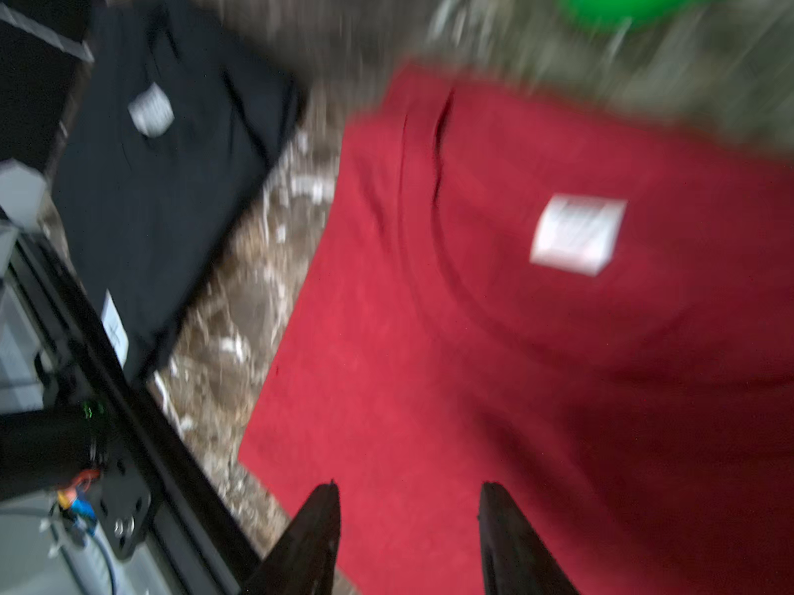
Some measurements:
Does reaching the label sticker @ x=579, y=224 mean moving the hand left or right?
right
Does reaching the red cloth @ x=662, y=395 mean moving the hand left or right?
right
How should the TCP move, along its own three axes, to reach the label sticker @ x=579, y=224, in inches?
right: 2.6 inches, up: 2.2 inches, forward: 2.6 inches
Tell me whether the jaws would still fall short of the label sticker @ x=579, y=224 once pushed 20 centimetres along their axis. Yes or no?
no
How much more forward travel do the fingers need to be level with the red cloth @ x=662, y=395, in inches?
about 1.2 inches
